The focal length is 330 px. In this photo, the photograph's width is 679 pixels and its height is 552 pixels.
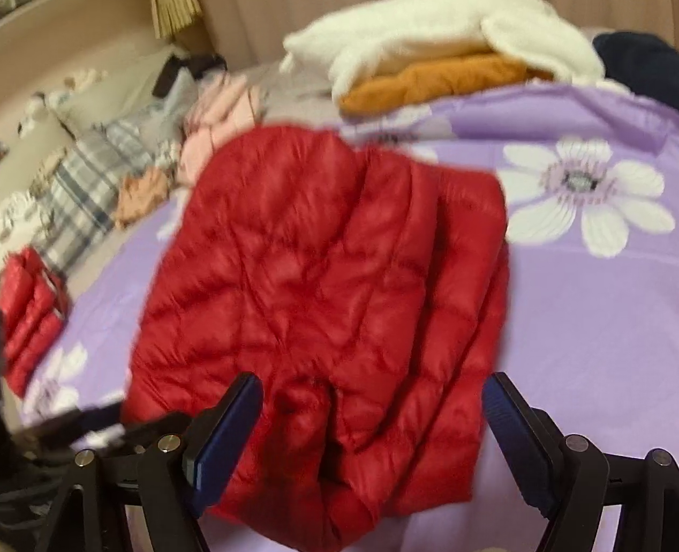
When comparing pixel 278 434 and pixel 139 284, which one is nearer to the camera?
pixel 278 434

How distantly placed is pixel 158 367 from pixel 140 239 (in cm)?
53.0

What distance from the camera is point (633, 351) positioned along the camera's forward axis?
0.509 feet

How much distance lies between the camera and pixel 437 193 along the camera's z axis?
0.167 meters

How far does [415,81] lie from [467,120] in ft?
0.333

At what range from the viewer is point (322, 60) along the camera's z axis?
0.491 metres

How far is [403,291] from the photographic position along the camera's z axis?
14.5 centimetres

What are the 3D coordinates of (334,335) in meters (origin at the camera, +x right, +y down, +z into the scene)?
(-0.002, 0.025, 0.136)

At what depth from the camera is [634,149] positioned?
297mm

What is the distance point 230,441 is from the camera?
0.083 meters

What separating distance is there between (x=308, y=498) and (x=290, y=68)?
0.671 m

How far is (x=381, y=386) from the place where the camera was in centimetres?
12.7

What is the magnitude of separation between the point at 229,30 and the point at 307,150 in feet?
5.141

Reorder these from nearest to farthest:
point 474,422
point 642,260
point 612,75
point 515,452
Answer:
1. point 515,452
2. point 474,422
3. point 642,260
4. point 612,75

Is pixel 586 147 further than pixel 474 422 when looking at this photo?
Yes

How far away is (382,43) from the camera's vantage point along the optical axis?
1.398 feet

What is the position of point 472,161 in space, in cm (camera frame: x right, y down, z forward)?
(17.0, -15.2, 39.1)

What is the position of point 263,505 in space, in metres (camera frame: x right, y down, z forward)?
(-0.032, 0.087, 0.104)

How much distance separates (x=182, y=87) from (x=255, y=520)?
0.802 meters

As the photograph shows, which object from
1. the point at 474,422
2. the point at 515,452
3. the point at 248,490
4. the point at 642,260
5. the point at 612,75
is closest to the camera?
the point at 515,452

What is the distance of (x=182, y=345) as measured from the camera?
0.527 feet

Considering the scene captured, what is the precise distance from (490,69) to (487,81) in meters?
0.021

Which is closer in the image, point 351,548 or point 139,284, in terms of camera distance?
point 351,548
